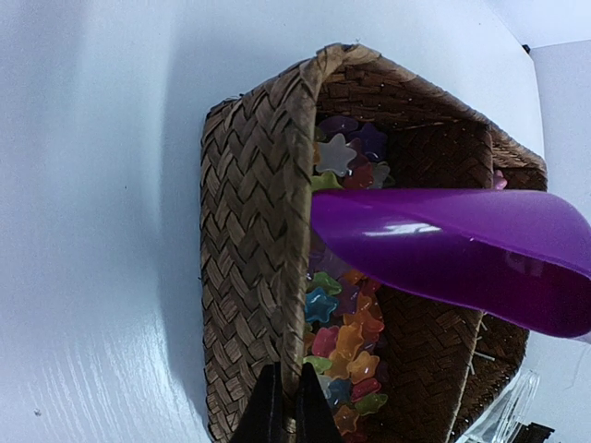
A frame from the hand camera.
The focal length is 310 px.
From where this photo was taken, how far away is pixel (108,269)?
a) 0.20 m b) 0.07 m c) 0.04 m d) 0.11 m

d

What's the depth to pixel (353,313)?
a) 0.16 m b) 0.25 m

a

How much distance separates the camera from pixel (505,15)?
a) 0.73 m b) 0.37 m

b

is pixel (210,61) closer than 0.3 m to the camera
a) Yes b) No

a

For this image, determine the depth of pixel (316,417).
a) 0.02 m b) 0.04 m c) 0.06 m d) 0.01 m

c

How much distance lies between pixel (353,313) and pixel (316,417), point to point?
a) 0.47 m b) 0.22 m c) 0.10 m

c

